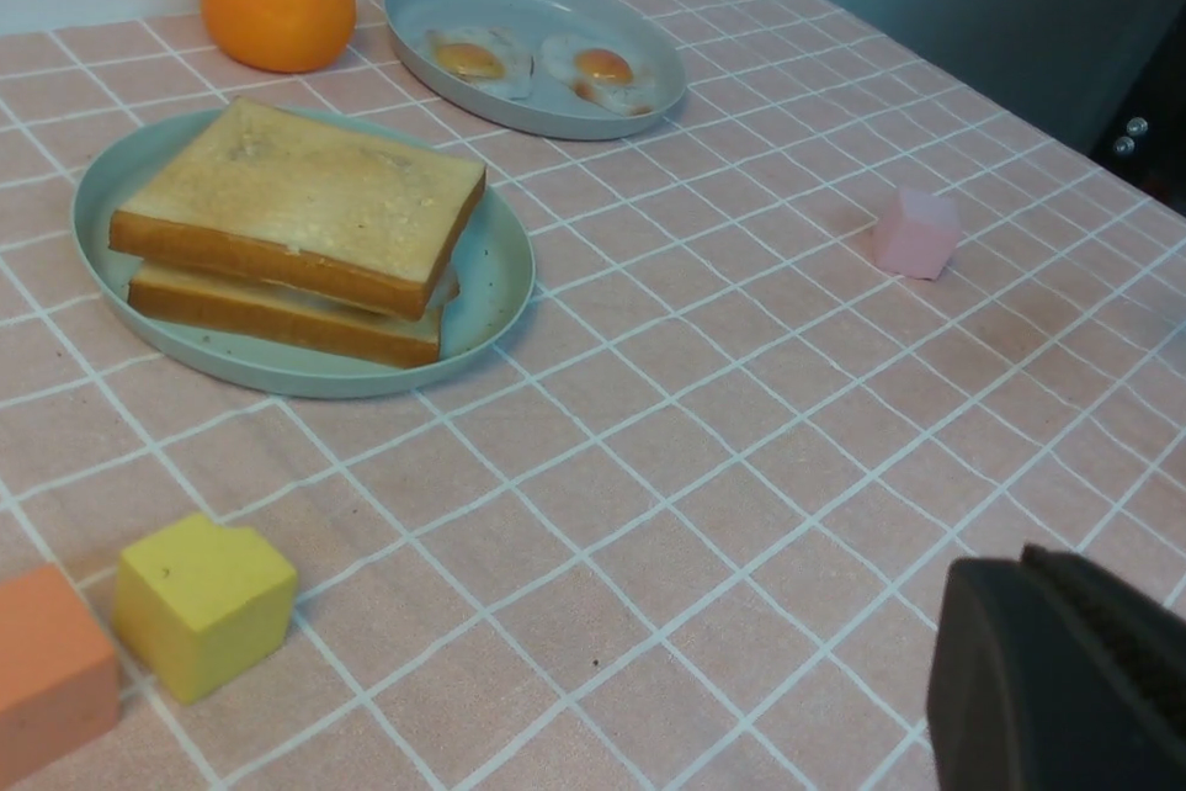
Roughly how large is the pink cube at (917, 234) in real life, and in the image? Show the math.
True span ≈ 4.4 cm
Edges: (876, 226), (958, 243)
Span in the image = √((958 − 876)² + (243 − 226)²) = 84 px
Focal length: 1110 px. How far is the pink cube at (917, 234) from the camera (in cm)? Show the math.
Distance from the camera = focal length × true span / span in the image = 1110 × 4.4 / 84 = 58.1 cm
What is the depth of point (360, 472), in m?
0.400
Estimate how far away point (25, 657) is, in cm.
27.8
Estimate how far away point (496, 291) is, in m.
0.493
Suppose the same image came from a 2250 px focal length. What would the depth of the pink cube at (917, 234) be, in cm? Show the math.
Distance from the camera = focal length × true span / span in the image = 2250 × 4.4 / 84 = 117.9 cm
